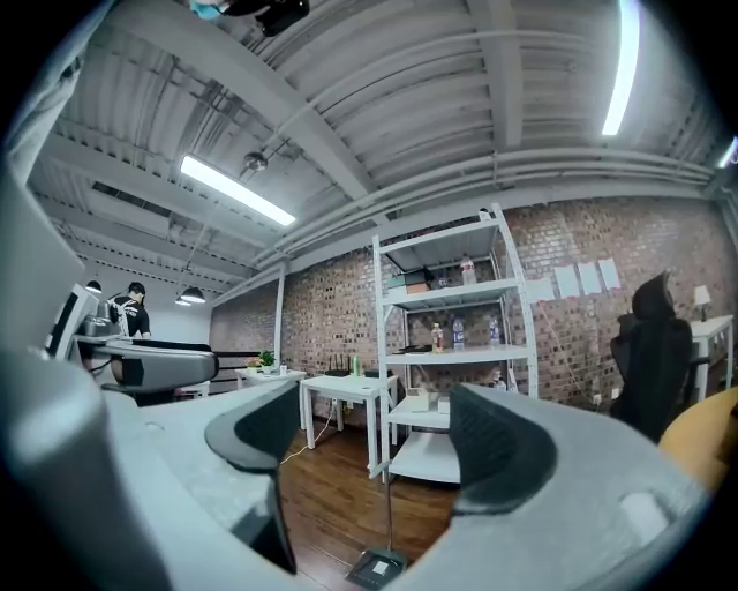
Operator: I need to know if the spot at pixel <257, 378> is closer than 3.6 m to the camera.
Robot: yes
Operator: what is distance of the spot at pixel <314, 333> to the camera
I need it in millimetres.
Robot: 2429 mm
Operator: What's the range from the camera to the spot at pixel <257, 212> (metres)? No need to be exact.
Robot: 2.19 m
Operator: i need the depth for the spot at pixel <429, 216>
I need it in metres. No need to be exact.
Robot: 1.92 m
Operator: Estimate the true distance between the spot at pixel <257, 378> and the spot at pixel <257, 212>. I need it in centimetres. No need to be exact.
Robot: 228 cm
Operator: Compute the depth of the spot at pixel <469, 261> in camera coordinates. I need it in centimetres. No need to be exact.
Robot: 125 cm
